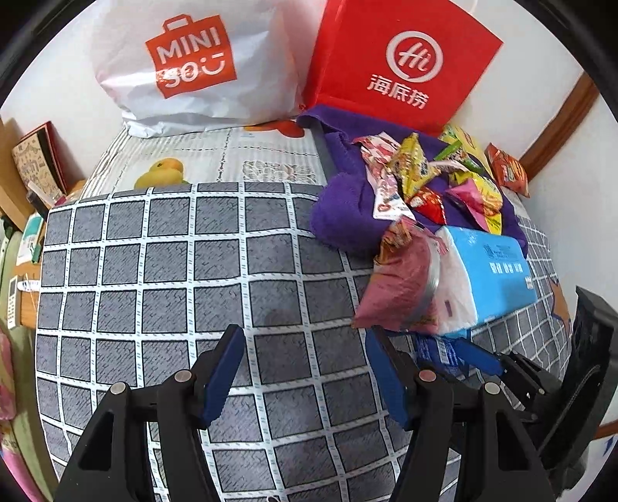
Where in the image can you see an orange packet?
(506, 174)

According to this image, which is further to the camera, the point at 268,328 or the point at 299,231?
the point at 299,231

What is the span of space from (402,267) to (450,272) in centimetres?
4.9

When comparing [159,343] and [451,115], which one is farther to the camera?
[451,115]

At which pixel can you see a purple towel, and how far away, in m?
[348, 216], 0.179 m

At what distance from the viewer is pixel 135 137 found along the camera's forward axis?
0.734 feet

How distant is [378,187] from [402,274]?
10.7 centimetres

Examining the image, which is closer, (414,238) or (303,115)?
(414,238)

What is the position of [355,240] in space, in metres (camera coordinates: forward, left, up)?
(0.186, -0.041, 0.022)

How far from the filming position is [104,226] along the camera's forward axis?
151 millimetres

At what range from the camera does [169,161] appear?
0.700 feet

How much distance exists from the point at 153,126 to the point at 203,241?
0.649ft

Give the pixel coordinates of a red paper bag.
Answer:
(402, 66)

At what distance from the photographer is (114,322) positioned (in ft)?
0.433

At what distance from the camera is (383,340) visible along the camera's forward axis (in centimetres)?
10.0

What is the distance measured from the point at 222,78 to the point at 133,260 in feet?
0.672

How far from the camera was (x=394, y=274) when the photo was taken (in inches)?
6.55

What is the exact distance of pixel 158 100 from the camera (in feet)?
0.599

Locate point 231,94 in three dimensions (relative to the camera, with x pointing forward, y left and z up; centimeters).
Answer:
(20.7, 8.1, 19.6)

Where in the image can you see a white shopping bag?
(193, 66)

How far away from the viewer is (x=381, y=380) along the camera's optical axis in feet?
0.291
